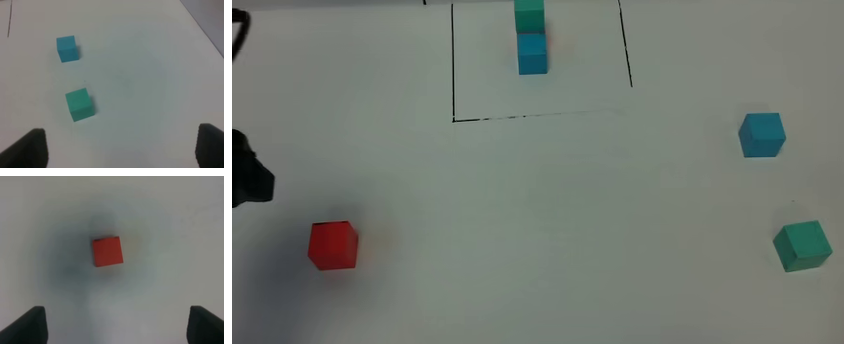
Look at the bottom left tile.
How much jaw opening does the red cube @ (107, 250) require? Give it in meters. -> 0.047 metres
